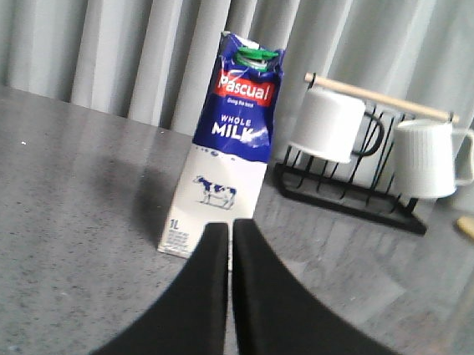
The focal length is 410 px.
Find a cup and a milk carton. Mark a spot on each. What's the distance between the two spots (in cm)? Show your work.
Cup: at (424, 160), depth ≈ 56.6 cm
Milk carton: at (219, 184), depth ≈ 34.5 cm
Offset in the image plane ≈ 27.2 cm
Depth offset = 56.6 - 34.5 = 22.1 cm
Straight-line distance = √(offset in the image plane² + depth offset²) = √(27.2² + 22.1²) = 35.0 cm
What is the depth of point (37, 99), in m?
0.700
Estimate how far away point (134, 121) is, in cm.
74.0
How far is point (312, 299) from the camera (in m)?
0.076
